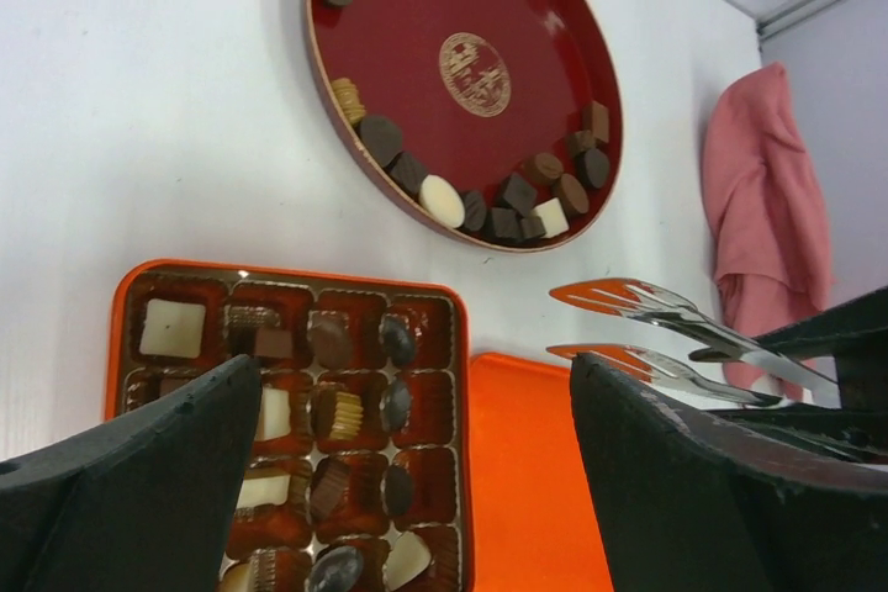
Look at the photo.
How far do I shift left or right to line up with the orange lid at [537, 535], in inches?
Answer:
For the orange lid at [537, 535]: 3.4 in to the right.
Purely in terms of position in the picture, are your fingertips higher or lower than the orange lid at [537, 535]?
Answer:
In the picture, the fingertips appear higher than the orange lid at [537, 535].
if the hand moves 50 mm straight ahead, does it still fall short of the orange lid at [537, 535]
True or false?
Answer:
false
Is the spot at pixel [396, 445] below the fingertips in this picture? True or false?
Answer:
True.
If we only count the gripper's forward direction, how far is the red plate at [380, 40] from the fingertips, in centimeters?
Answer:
Still 29.9 cm.
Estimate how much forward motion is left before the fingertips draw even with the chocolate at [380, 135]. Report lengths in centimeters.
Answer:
Looks like 21.9 cm.
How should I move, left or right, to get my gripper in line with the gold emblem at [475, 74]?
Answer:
I'm going with right.
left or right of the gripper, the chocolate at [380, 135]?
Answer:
Pretty sure it's left.
